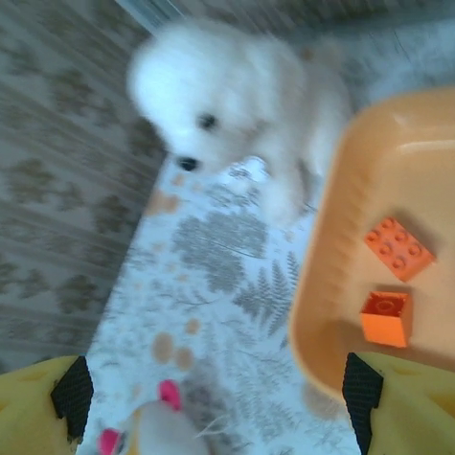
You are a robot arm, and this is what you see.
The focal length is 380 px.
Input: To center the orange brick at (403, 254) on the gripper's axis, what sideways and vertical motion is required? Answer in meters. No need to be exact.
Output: Right 0.16 meters / down 0.07 meters
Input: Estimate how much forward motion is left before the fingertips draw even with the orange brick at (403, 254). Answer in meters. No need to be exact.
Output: 0.19 meters
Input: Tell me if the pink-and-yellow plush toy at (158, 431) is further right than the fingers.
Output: Nope
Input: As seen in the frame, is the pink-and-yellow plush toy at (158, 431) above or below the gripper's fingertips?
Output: Below
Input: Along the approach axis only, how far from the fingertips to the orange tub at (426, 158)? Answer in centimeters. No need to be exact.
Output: 26 centimeters
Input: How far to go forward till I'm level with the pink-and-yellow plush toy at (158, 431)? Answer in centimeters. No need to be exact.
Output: 17 centimeters
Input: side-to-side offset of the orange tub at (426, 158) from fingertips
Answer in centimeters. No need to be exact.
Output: Right 19 centimeters
